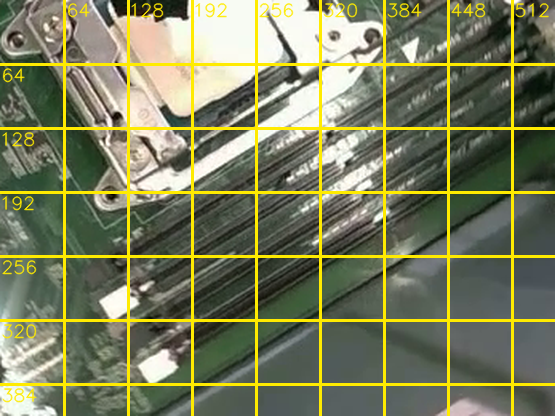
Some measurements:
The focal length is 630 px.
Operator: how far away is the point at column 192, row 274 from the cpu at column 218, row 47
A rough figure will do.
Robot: Straight line: 3 inches.
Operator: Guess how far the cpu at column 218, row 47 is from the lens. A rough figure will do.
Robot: Around 7 inches.
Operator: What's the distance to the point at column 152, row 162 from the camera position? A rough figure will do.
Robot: The point at column 152, row 162 sits about 7 inches away.
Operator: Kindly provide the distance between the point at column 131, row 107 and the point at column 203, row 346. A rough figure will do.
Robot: 3 inches
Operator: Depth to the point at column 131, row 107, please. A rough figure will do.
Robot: I'd say 7 inches.
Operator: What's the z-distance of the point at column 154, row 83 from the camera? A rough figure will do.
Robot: Maybe 7 inches.
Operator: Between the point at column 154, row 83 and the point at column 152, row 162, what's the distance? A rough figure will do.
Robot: I'd say 1 inch.
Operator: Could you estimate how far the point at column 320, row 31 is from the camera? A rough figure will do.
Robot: The point at column 320, row 31 sits about 8 inches away.
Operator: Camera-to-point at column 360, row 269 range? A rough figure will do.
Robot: Maybe 8 inches.
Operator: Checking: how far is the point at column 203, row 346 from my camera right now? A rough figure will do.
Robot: 7 inches.
